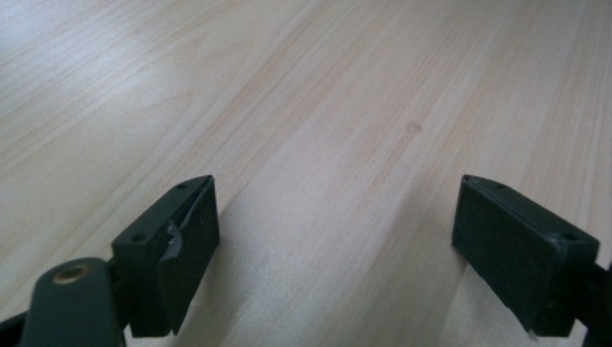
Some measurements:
Query: Which is closest to the camera between the spot at pixel x=325, y=16 and the spot at pixel x=240, y=330?
Result: The spot at pixel x=240, y=330
Query: I want to know how far the spot at pixel x=440, y=213 is from the spot at pixel x=244, y=178. No need to be exact.
Result: 7 cm
Query: Which of the spot at pixel x=449, y=256 and the spot at pixel x=273, y=84 is at the front, depth-wise?
Result: The spot at pixel x=449, y=256
Query: How far would I have to move to get from the spot at pixel x=325, y=16 to the spot at pixel x=240, y=330 in a straight line? No need to be exact.
Result: 15 cm
